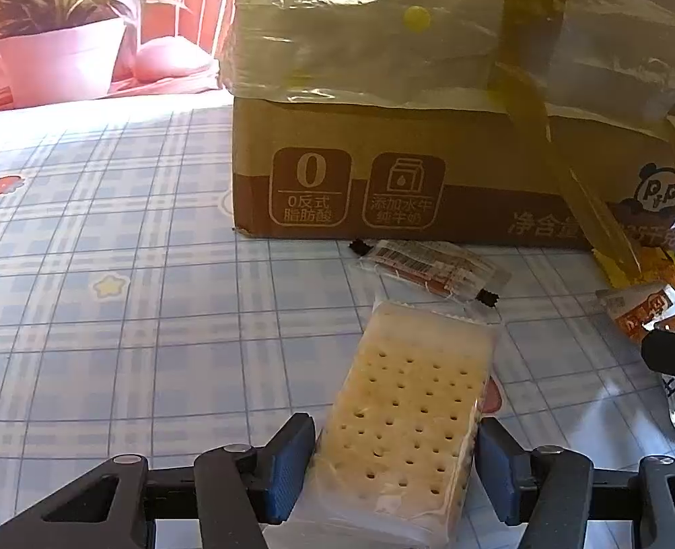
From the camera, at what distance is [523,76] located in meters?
0.194

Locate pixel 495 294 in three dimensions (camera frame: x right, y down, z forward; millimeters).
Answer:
(79, 10, 243)

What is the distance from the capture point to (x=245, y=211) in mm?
238

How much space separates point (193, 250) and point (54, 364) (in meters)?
0.094

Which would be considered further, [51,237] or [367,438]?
[51,237]

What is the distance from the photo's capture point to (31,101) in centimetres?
42.7

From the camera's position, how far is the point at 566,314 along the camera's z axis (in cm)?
24.3

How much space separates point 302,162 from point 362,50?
0.057 m

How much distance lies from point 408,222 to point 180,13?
0.382 m

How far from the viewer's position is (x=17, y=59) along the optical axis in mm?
395

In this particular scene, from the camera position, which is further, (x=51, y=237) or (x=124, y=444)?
(x=51, y=237)

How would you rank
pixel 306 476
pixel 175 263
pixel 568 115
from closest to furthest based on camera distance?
pixel 306 476
pixel 568 115
pixel 175 263

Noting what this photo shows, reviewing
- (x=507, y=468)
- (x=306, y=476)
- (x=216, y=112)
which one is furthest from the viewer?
(x=216, y=112)

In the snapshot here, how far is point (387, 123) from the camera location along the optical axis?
0.208 meters

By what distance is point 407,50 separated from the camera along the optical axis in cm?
18.5

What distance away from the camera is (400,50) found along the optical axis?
185 millimetres

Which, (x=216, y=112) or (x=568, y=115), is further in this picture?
(x=216, y=112)

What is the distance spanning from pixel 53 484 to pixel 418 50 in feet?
0.708

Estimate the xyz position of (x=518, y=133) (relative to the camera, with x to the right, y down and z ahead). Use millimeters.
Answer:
(82, -66, 215)

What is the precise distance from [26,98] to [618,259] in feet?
1.754

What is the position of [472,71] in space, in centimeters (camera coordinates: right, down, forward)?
(5.4, -8.5, 19.2)

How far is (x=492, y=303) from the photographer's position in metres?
0.237

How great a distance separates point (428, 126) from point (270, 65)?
0.073 meters
